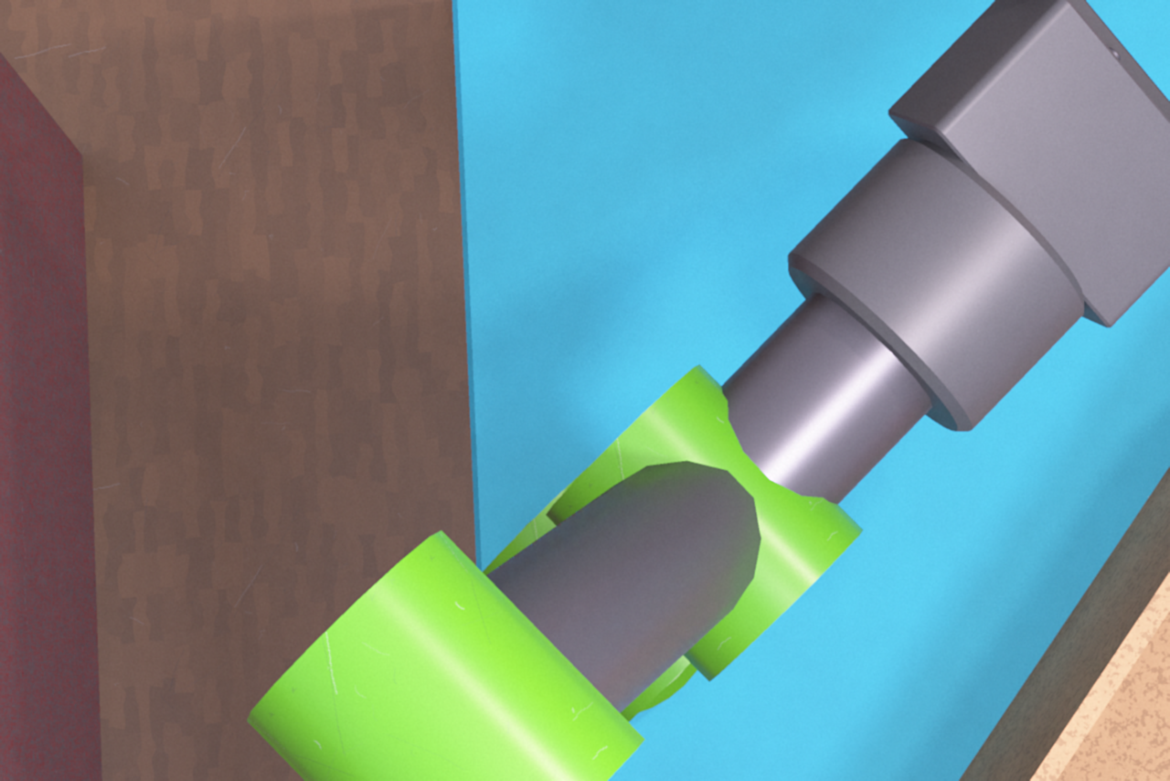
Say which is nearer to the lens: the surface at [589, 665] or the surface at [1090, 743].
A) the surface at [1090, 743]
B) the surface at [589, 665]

B) the surface at [589, 665]

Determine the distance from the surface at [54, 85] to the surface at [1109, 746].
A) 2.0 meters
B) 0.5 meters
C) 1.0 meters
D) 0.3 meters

C) 1.0 meters

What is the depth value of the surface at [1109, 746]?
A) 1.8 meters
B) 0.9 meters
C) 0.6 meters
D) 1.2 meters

D) 1.2 meters

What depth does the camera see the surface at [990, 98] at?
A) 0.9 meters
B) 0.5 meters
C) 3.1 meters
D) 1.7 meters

A) 0.9 meters

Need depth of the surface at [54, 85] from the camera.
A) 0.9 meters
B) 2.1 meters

B) 2.1 meters

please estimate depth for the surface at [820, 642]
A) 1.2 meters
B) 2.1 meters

A) 1.2 meters

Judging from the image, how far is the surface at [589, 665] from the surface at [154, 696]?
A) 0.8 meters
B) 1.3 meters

B) 1.3 meters

